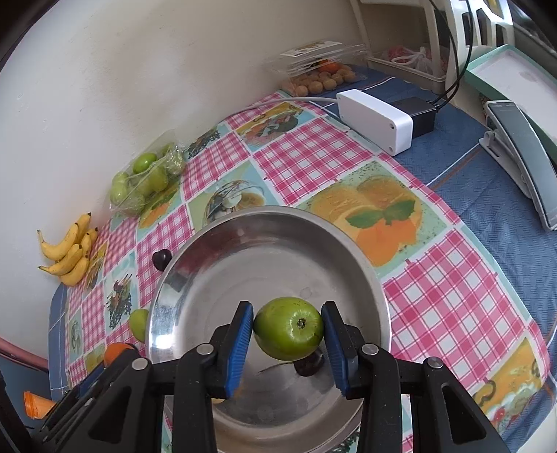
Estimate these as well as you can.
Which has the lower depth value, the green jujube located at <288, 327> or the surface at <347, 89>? That would be the green jujube located at <288, 327>.
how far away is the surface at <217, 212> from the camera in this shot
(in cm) About 28.7 cm.
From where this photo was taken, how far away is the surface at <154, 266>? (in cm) Roughly 26.5 cm.
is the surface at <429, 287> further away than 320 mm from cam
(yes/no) No
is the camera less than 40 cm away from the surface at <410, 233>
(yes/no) Yes
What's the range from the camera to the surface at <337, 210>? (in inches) The camera is 8.7 in from the surface at <337, 210>.
